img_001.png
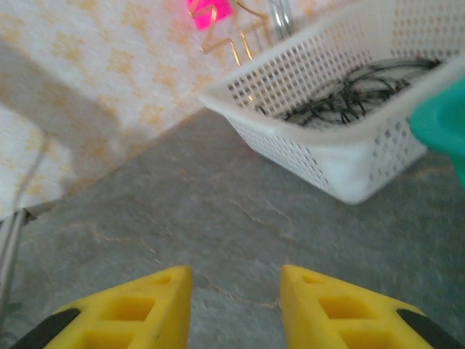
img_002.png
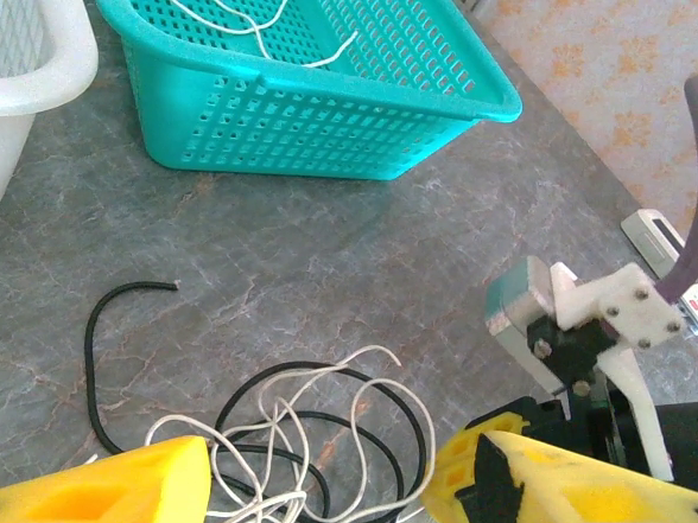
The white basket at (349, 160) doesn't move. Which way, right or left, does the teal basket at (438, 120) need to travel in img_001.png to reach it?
left
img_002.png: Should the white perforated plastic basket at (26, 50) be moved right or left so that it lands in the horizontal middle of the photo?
right
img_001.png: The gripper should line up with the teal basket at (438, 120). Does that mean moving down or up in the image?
up
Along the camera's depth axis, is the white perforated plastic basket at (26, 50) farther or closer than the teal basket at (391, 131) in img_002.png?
closer
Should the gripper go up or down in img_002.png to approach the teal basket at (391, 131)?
up
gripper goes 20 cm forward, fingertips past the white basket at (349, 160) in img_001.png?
yes
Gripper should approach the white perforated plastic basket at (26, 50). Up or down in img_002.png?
up
